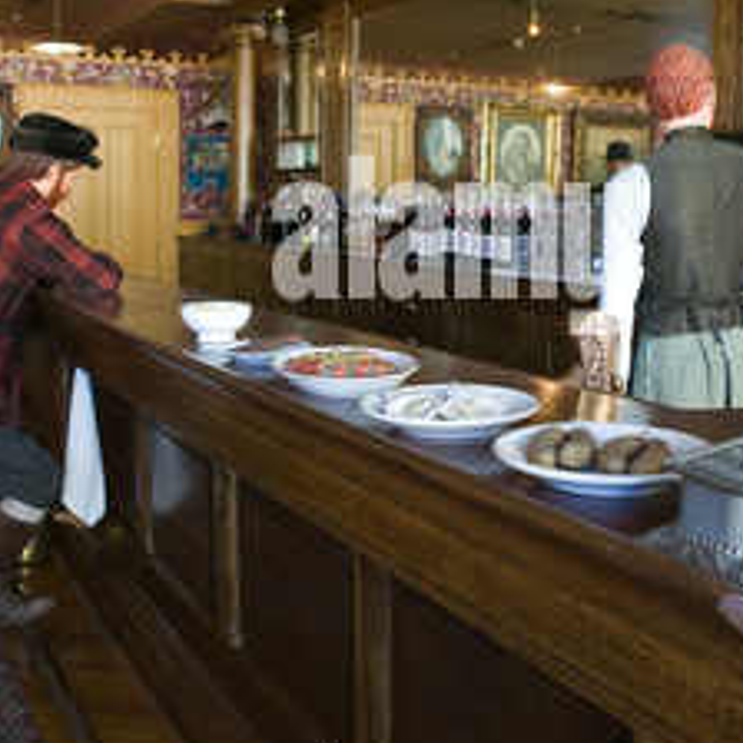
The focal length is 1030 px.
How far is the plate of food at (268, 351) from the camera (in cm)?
249.6
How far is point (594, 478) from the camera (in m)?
1.339
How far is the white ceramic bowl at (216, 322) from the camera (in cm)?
271.7
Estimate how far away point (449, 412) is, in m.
1.697
